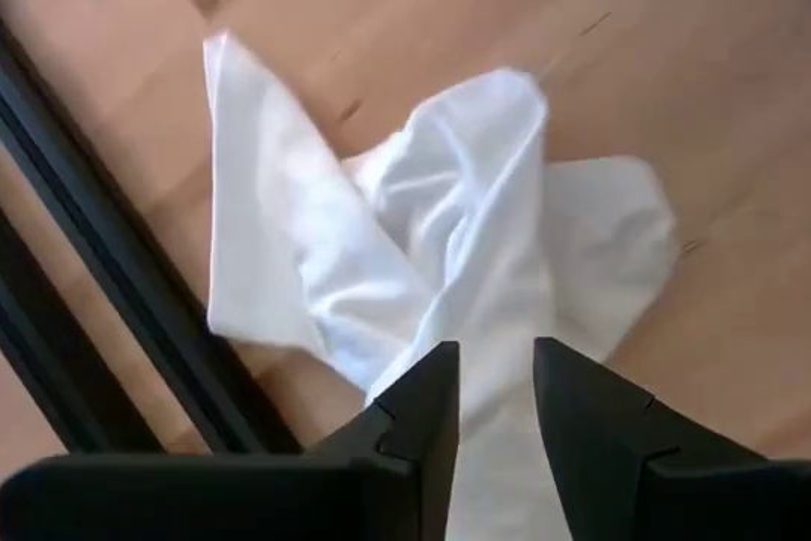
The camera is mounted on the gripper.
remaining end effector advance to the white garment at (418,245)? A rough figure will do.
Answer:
I'd say 7 cm.
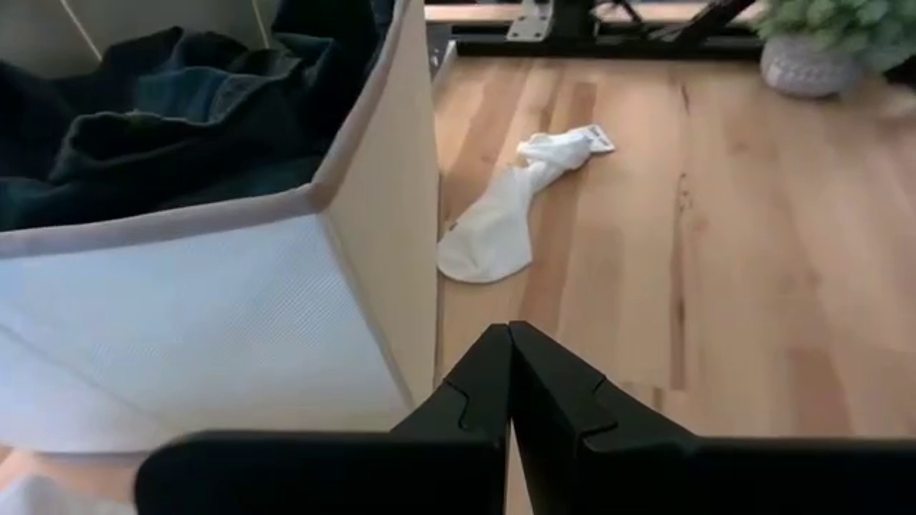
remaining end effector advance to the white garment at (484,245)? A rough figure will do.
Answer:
I'd say 30 cm.
